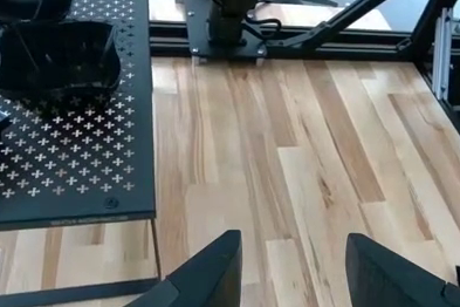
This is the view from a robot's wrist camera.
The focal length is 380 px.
[request] What is the two-direction offset between the gripper axis and the glossy black plate at (60,61)?
[reply] left 191 millimetres / up 46 millimetres
[request] Report the distance the glossy black plate at (60,61) lies ahead of the fingertips along the gripper's heading.
[reply] approximately 247 millimetres
